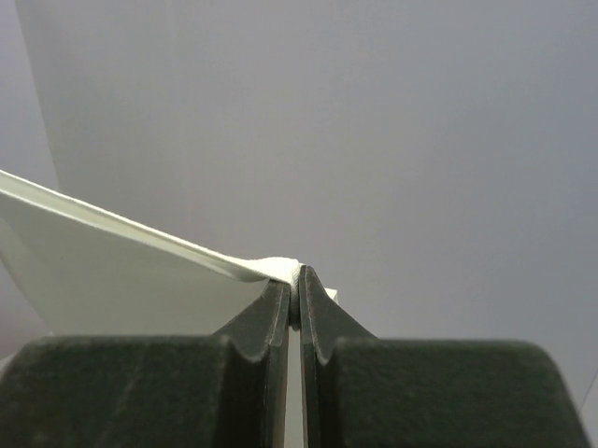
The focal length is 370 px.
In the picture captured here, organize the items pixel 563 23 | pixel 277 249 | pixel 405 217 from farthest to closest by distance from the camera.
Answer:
1. pixel 277 249
2. pixel 405 217
3. pixel 563 23

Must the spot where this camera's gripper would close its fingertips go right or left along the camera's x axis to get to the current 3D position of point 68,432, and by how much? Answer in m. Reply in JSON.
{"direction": "left", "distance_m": 0.017}

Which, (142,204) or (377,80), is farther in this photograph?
(142,204)

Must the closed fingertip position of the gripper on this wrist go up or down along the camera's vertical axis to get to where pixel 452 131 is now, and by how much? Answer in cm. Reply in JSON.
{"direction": "up", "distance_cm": 17.3}

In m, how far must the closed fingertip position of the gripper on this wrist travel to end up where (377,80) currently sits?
0.532

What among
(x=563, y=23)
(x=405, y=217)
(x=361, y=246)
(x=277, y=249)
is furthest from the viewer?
(x=277, y=249)

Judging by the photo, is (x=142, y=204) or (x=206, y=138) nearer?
(x=206, y=138)

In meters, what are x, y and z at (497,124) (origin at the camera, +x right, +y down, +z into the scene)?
(0.301, -0.158, 0.554)

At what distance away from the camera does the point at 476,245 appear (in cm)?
61.9

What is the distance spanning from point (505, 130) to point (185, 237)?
668 mm

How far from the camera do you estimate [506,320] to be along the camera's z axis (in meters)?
0.641

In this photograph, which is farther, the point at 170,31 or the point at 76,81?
the point at 76,81

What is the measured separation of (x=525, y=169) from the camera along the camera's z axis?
1.829 feet

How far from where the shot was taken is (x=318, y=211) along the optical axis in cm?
70.6

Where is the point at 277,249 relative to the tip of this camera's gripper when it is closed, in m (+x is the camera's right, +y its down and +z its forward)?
(-0.045, 0.025, 0.616)

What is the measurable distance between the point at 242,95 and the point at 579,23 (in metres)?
0.518

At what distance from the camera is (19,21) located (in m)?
0.771

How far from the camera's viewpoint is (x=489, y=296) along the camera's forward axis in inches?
25.13

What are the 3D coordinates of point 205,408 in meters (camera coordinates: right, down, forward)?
(-0.008, 0.015, 0.031)

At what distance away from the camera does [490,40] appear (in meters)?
0.525

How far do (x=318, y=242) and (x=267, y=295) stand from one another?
0.620 metres

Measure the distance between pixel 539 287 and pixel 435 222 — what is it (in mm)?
198

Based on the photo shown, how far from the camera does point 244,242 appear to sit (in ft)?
2.587

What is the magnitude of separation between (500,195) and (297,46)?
41.6 centimetres

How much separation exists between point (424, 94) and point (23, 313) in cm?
102.1

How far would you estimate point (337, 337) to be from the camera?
7.8 centimetres

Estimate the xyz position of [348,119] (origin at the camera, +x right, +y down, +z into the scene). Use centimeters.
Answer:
(8.5, -18.7, 63.2)
